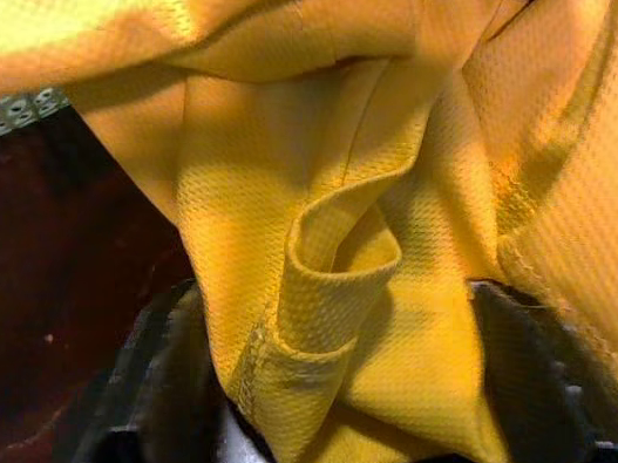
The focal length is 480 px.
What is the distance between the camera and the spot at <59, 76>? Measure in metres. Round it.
About 0.08 m.
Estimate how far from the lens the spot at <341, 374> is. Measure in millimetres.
Depth: 84 mm.
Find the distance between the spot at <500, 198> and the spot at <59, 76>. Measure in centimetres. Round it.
roughly 9 cm
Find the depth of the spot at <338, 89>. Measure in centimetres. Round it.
The spot at <338, 89> sits about 10 cm away.
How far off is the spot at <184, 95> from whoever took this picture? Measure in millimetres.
Somewhere near 98 mm.
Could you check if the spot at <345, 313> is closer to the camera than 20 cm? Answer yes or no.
yes
